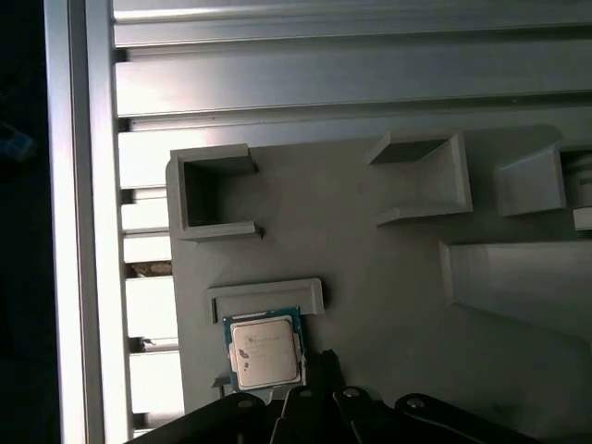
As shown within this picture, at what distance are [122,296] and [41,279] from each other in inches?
38.18

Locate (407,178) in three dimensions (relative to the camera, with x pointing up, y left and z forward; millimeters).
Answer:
(27, -60, 195)

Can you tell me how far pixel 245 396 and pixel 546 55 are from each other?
0.792 feet

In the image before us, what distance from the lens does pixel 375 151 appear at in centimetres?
18.1

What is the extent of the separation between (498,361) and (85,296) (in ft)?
0.729

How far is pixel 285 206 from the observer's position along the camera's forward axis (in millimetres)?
192

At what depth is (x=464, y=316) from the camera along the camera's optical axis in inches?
7.58

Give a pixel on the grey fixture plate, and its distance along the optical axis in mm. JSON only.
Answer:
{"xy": [370, 241], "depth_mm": 193}

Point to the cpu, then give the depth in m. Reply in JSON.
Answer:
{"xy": [266, 349], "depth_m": 0.177}

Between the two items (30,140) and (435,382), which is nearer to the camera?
(435,382)

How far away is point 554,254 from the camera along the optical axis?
0.365 feet

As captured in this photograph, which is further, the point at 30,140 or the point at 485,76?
the point at 30,140

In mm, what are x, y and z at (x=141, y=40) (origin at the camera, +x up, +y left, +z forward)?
(106, 86, 203)

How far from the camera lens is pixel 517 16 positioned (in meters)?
0.210

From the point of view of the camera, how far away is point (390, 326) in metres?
0.191

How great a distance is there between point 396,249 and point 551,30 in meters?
0.160

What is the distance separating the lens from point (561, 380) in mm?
193

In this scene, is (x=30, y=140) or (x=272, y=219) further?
(x=30, y=140)

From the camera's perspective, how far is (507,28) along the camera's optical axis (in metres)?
0.210
